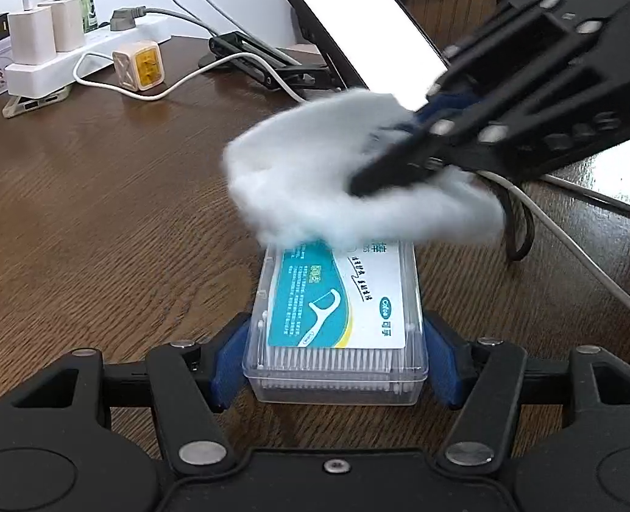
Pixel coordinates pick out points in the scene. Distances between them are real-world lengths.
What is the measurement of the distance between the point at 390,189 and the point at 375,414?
7.8 centimetres

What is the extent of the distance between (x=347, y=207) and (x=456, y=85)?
0.063 metres

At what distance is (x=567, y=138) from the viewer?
0.324 ft

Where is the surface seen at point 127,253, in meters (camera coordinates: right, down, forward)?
(-0.093, 0.000, 0.211)

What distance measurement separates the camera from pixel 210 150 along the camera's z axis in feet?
0.928

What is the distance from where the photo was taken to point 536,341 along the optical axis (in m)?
0.161

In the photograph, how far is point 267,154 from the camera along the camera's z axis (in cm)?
16.0

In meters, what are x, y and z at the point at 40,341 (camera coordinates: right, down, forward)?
(-0.121, 0.040, 0.171)

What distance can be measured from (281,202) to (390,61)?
5.79 inches

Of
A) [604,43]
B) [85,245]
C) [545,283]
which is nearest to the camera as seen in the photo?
[604,43]

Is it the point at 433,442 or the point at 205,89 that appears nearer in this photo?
the point at 433,442

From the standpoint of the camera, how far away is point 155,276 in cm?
19.9

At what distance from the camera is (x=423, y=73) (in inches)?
10.21

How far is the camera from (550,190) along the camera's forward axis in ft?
0.764

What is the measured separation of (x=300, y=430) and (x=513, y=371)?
0.083 metres

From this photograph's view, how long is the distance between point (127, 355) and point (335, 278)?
9.0 centimetres

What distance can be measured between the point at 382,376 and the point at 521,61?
121mm

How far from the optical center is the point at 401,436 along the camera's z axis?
0.139m

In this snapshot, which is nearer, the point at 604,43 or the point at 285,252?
the point at 604,43

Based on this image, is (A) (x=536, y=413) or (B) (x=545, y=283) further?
(B) (x=545, y=283)

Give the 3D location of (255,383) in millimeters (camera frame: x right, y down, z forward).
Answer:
(-17, 36, 123)

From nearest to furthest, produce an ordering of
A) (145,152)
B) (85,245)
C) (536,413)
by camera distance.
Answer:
(536,413) < (85,245) < (145,152)

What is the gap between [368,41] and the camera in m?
0.248
